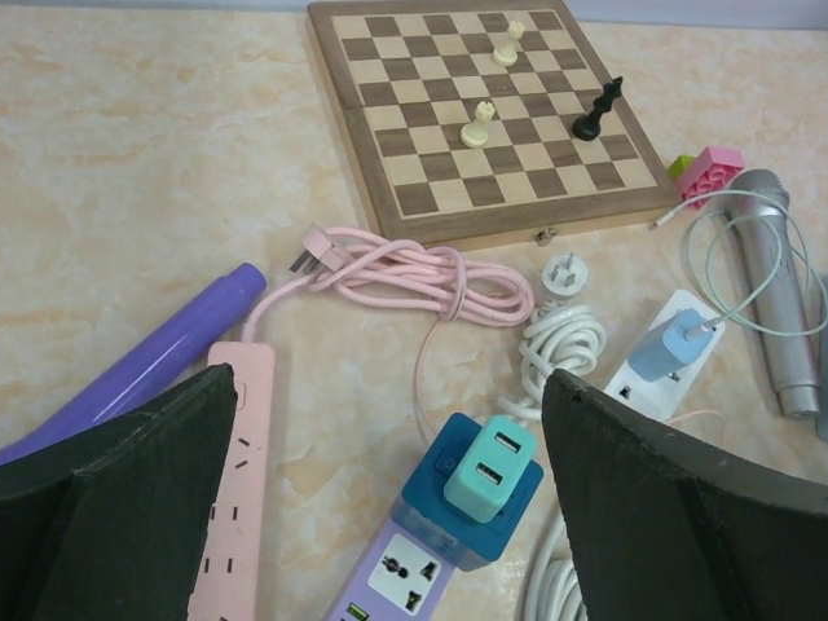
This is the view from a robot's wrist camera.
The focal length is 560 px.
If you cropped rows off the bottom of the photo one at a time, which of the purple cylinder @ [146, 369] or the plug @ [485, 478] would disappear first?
the plug

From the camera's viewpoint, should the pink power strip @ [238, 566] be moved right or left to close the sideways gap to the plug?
right

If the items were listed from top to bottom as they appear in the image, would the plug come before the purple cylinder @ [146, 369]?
no

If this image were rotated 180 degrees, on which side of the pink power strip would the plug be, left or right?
left

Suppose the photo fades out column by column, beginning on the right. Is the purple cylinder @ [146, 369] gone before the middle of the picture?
no

